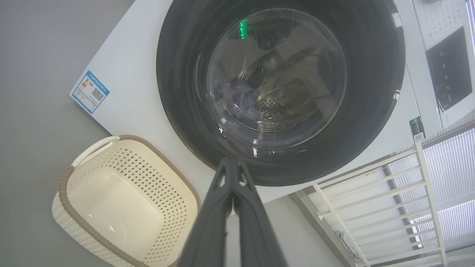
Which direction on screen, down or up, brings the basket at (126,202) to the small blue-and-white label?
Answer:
up
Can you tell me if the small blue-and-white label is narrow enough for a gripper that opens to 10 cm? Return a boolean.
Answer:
true
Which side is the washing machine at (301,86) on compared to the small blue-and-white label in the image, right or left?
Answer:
right
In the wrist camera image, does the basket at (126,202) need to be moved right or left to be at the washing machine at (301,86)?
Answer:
right
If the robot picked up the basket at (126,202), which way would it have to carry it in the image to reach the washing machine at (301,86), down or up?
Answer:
up
